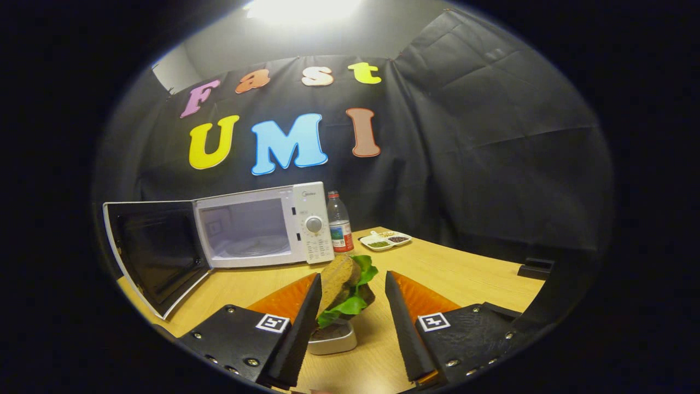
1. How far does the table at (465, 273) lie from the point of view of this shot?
28.3 centimetres
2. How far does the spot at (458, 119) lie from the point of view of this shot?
59.0 centimetres
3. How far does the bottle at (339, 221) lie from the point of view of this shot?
47.5 centimetres
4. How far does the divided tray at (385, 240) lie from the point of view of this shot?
57.2 centimetres
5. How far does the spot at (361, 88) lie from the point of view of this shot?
84.1 centimetres
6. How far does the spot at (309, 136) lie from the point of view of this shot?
75.6 centimetres
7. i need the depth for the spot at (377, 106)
85.8 centimetres
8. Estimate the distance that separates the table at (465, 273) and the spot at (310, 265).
38.2 centimetres
